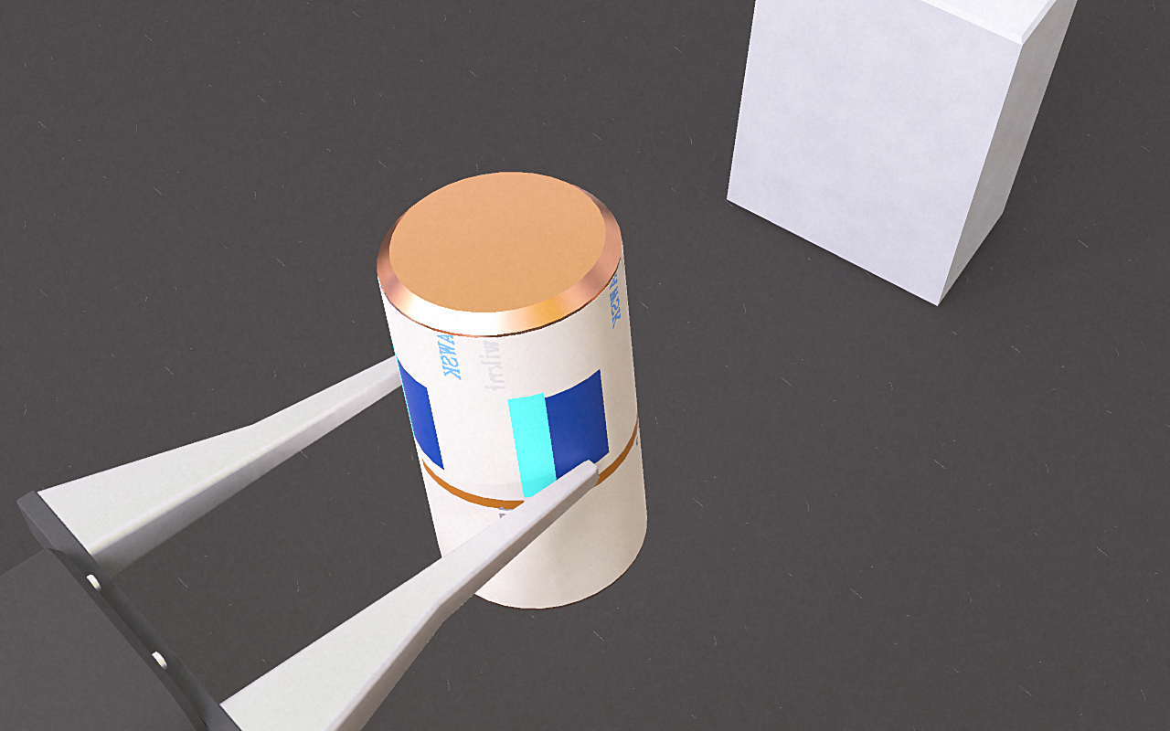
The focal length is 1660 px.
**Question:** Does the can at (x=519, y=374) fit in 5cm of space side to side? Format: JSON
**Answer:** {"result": false}

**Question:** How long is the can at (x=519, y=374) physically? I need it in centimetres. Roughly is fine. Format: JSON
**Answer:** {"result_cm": 13}

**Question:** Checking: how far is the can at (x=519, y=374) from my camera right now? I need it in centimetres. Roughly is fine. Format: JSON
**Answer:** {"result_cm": 43}

